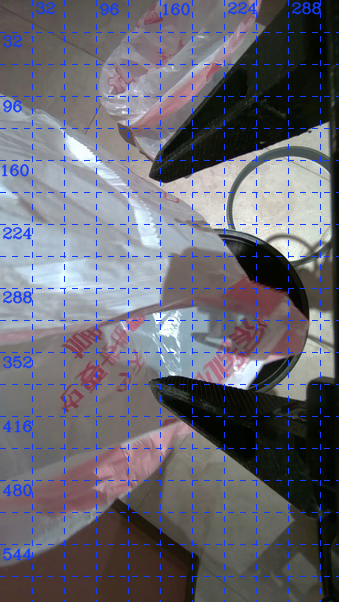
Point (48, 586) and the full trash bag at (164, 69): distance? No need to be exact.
Around 915 mm
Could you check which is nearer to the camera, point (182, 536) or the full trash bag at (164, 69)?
The full trash bag at (164, 69)
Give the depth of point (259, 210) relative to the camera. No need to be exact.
Around 664 mm
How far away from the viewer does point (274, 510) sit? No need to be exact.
Around 691 mm
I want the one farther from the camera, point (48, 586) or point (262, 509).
Point (262, 509)
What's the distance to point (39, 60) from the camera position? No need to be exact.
Around 725 mm
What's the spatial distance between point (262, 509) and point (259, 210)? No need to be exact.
Around 690 mm
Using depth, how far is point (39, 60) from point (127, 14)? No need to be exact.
Around 235 mm
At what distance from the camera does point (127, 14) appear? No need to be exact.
Around 682 mm
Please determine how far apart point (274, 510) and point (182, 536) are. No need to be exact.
Around 238 mm
